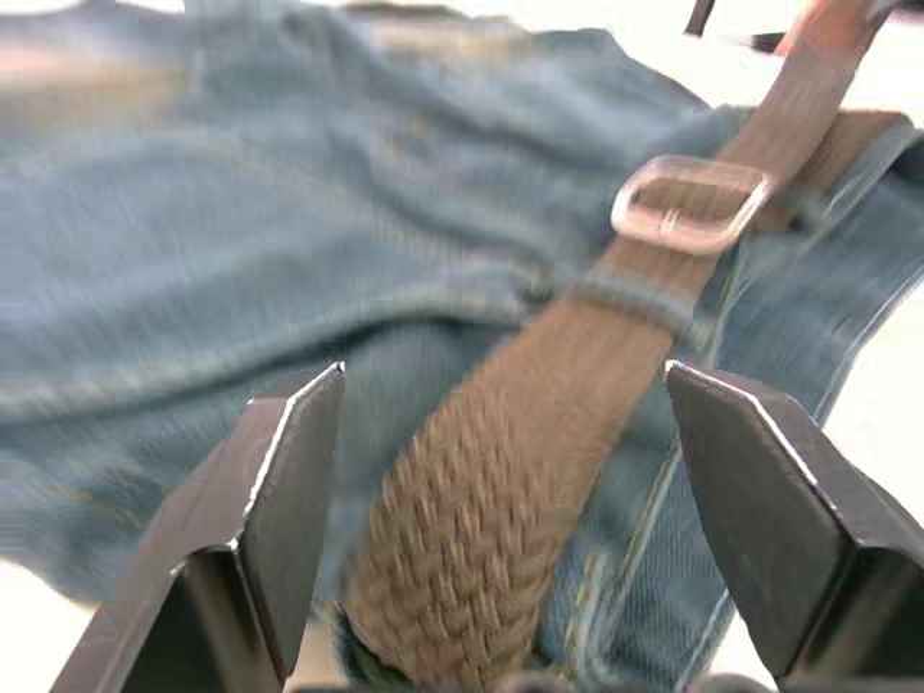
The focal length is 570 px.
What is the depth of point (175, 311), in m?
0.152
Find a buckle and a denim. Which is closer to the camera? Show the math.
Buckle: pixel (659, 227), depth ≈ 17.5 cm
Denim: pixel (367, 188), depth ≈ 21.7 cm
Depths: 17.5 < 21.7
Closer to the camera: buckle
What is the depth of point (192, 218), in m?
0.190
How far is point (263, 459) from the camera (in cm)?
6.9
